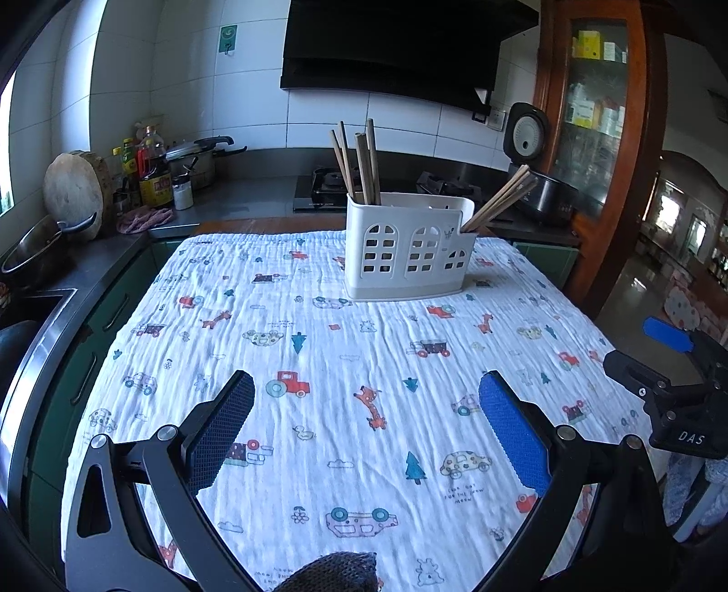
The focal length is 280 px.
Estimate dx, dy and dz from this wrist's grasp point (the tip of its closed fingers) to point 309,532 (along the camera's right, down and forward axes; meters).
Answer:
(-0.045, 0.150, 0.026)

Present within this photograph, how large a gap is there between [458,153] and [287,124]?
0.792 meters

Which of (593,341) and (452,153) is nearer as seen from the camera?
(593,341)

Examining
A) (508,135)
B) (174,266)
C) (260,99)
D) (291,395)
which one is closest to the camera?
(291,395)

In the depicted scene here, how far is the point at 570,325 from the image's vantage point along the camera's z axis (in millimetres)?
394

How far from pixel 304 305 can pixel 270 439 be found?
0.203m

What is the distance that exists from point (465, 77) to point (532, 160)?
509mm

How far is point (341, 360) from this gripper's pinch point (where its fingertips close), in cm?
18.7

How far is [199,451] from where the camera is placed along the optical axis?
62mm

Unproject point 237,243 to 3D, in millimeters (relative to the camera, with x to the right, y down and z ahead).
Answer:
(-265, -103, 524)

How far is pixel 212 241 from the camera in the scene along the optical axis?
52.5 cm

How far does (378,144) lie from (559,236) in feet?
2.780

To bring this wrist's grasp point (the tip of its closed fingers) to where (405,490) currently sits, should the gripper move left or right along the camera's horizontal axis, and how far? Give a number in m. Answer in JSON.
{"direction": "right", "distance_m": 0.033}

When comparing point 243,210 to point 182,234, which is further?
point 243,210

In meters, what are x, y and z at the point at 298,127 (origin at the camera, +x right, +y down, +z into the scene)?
(-0.285, -0.693, 0.994)

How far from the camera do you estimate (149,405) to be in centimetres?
21.6

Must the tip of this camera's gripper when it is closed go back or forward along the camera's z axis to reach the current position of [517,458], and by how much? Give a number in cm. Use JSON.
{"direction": "back", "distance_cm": 5.8}

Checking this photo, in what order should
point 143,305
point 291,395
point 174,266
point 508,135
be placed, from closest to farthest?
point 291,395, point 143,305, point 174,266, point 508,135

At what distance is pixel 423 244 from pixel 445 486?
11.57 inches

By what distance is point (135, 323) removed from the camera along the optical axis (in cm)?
30.5

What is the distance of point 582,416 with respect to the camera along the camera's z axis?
24.8 cm

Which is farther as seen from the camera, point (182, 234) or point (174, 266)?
point (182, 234)

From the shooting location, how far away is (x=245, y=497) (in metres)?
0.171

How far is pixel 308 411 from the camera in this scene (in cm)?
25.2

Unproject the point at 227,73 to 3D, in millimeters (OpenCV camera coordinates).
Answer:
(-572, -903, 768)

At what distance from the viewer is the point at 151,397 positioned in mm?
224

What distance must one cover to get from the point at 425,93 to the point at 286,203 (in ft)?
2.476
